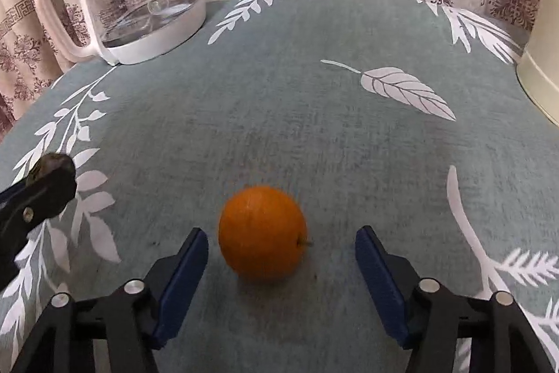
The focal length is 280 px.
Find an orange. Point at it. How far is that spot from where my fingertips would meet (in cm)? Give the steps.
Where the fingertips would meet: at (284, 235), depth ≈ 12.9 cm
Orange: at (262, 232), depth ≈ 9.8 cm
Ahead = object depth − fingertip depth = 9.8 − 12.9 = -3.1 cm
Right of the fingertips ≈ -0.8 cm
Down from the fingertips ≈ -1.0 cm
Total distance = √(ahead² + right² + down²) = √((-3.1)² + (-0.8)² + (-1.0)²) = 3.4 cm
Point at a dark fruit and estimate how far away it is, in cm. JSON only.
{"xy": [52, 160], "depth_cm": 11.0}
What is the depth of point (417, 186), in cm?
13.2
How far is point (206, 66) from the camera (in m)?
0.236
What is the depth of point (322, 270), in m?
0.116
